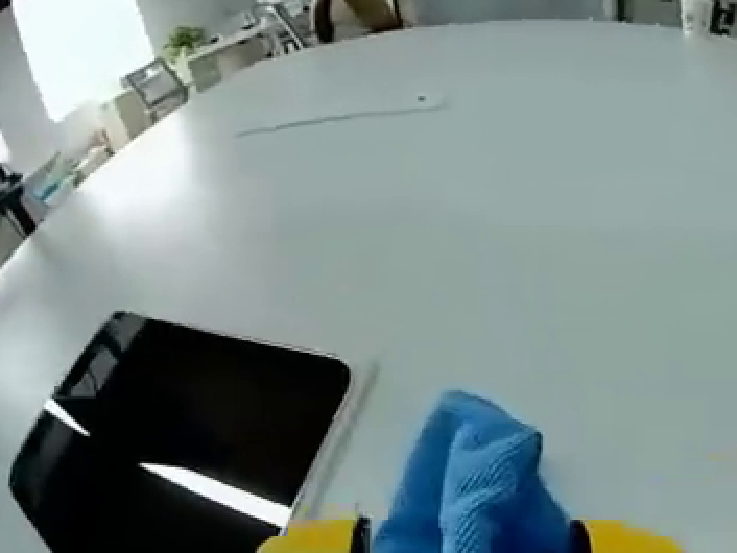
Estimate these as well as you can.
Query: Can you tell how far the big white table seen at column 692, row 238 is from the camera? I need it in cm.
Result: 20.7 centimeters
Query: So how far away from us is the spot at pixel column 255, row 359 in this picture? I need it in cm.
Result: 21.6 centimeters
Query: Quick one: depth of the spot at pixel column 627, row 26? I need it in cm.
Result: 72.5 centimeters
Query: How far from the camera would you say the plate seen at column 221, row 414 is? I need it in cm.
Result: I can't tell, because I don't see any plate.
